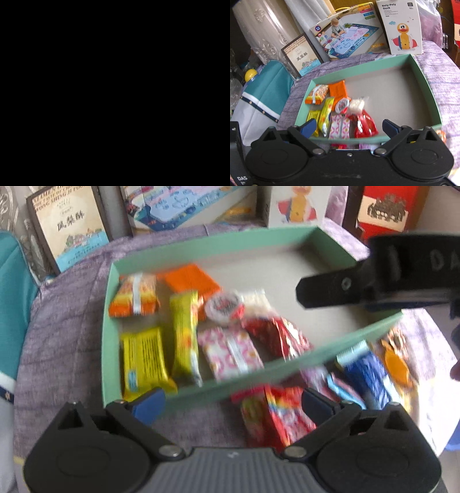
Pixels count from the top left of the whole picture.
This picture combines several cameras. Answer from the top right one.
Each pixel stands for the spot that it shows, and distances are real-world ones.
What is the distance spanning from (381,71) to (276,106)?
0.545 metres

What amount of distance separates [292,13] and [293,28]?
0.128 metres

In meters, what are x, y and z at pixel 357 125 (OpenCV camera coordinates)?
(0.019, 0.073, 0.244)

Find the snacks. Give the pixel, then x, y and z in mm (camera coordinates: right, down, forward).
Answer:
(342, 106), at (-18, 31, 290)

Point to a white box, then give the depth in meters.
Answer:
(401,25), 0.280 meters

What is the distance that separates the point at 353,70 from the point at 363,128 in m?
0.199

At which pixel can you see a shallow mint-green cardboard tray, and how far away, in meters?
[429,92], 0.186 meters

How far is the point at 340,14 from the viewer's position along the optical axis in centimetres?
34.6

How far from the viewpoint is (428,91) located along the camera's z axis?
0.196 m

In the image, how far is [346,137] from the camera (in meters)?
0.249

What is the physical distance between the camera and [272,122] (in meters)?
0.449

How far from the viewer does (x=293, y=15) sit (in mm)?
360

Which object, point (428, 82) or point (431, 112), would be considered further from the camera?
point (428, 82)

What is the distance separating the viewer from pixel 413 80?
277 mm

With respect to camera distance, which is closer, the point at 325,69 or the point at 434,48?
the point at 434,48

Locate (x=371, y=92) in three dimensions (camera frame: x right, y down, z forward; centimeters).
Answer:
(6.7, -0.7, 31.6)

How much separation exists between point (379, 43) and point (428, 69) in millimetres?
248

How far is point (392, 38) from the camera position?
33.6cm

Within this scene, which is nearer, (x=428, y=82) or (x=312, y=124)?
(x=312, y=124)

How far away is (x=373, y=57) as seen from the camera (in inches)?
17.05
